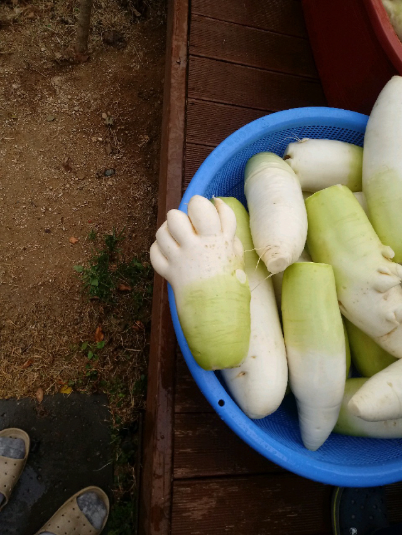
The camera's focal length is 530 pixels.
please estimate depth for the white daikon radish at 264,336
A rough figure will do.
63 centimetres
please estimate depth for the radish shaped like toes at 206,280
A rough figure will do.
57 centimetres
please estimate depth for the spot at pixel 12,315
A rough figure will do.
89 centimetres
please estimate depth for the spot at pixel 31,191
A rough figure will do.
94 centimetres
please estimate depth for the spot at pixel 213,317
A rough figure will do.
56 centimetres
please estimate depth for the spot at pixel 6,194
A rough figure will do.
93 centimetres
